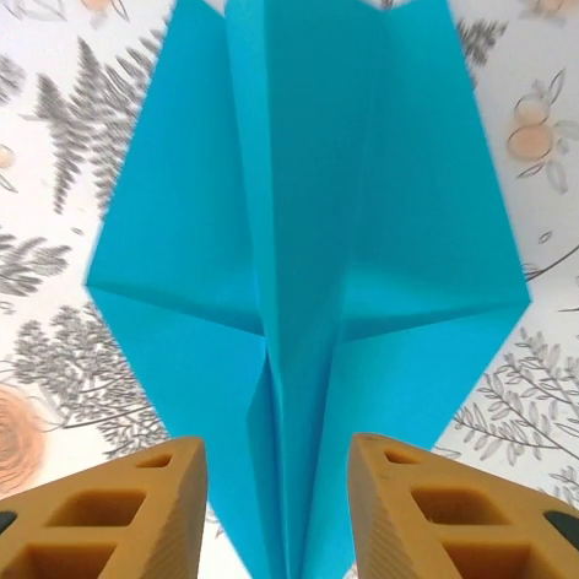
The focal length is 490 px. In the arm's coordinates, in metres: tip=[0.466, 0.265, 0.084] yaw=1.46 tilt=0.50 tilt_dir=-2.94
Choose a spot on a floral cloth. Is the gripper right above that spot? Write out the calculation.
Floral cloth: pixel (12, 88)
Spot straight below the gripper: (303, 406)
Error right in the picture ≈ -0.108 m
Error up in the picture ≈ 0.108 m
Picture right, in the arm's axes = (cos(yaw), sin(yaw)) = (cos(1.46), sin(1.46)) = (0.111, 0.994)
Picture up, in the arm's axes = (-sin(yaw), cos(yaw)) = (-0.994, 0.111)
Move = error right × picture right + error up × picture up = -0.108 × (0.111, 0.994) + 0.108 × (-0.994, 0.111) = (-0.119, -0.095) m
Goal = tip + move = (0.466, 0.265) + (-0.119, -0.095) = (0.347, 0.170) m
Length of the move = √((-0.119)² + (-0.095)²) = 0.152 m
Lined up (within 0.02 m)? 0.152 ≥ 0.02, so no
